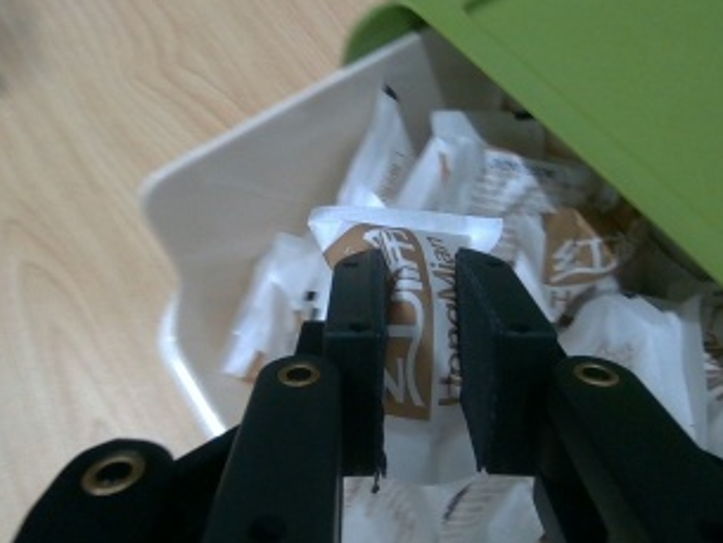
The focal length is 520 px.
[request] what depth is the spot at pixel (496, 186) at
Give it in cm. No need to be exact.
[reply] Roughly 15 cm.
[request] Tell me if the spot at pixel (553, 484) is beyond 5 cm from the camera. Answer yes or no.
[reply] Yes
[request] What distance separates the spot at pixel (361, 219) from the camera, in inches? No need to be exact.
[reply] I'd say 5 in.
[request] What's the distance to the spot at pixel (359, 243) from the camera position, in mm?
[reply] Approximately 111 mm.
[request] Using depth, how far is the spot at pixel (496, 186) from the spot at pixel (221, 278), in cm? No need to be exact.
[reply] Just about 9 cm.
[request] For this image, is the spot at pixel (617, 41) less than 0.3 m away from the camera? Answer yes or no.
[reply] Yes
